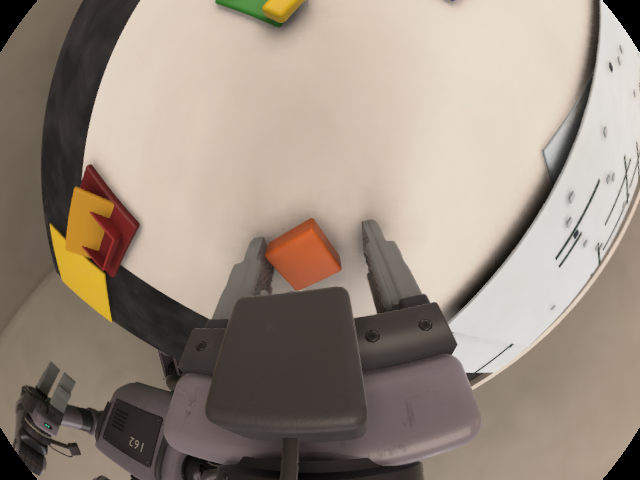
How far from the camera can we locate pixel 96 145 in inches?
4.16

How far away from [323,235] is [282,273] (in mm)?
38

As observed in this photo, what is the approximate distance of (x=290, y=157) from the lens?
0.415ft

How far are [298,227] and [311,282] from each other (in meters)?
0.039

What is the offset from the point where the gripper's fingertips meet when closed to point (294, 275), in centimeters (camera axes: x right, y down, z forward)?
(-1.4, 2.0, -0.9)

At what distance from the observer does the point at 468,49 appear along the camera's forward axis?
0.275 ft

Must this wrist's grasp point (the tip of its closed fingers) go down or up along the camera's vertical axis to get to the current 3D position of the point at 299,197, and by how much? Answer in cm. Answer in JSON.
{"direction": "up", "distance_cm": 3.1}

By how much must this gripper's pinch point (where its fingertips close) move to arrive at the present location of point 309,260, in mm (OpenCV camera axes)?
(-3, 9, -15)

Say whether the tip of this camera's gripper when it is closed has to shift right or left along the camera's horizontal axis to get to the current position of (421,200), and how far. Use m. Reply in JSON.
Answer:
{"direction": "right", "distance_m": 0.073}

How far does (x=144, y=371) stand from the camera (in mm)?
1089

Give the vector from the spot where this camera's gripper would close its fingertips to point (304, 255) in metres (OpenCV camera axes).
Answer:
(-0.007, 0.006, -0.017)

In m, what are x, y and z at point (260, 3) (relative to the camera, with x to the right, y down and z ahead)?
(-0.033, -0.132, 0.071)

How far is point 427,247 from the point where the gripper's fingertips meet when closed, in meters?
0.088

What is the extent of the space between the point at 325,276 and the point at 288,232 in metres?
0.039

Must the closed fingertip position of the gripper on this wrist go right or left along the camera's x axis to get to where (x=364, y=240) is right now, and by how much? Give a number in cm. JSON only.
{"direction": "right", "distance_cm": 3.2}

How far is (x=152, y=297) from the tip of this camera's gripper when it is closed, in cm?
21.9

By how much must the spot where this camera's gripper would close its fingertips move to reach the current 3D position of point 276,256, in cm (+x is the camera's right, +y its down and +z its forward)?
(-2.5, 0.7, -1.7)

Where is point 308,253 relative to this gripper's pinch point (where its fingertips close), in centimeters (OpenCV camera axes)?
(-0.4, 0.5, -1.8)

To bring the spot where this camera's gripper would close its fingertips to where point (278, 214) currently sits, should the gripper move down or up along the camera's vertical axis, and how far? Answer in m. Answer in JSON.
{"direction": "up", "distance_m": 0.021}

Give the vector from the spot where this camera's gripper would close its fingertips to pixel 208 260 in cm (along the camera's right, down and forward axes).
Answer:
(-8.7, 1.3, 0.6)
